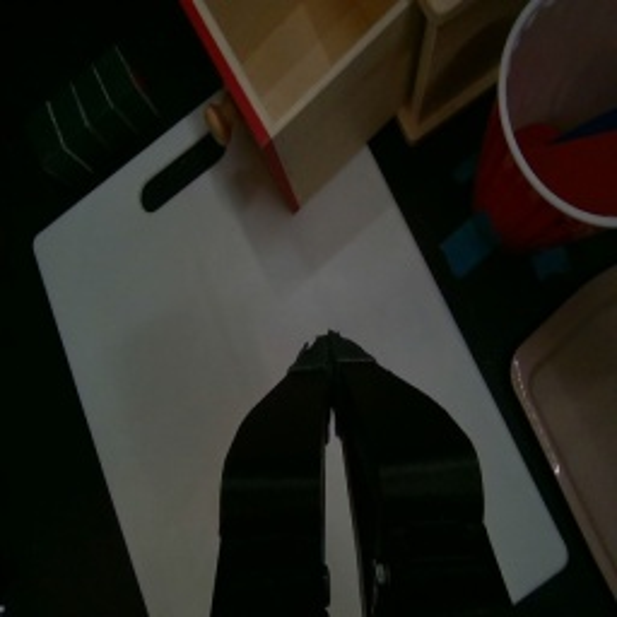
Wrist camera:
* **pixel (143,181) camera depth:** 32.3 cm
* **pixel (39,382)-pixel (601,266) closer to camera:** pixel (601,266)
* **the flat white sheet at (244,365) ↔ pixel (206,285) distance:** 5.8 cm
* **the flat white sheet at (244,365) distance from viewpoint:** 28.8 cm
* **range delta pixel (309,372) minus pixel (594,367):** -14.8 cm
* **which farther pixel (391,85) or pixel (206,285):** pixel (206,285)
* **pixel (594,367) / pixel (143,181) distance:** 36.2 cm
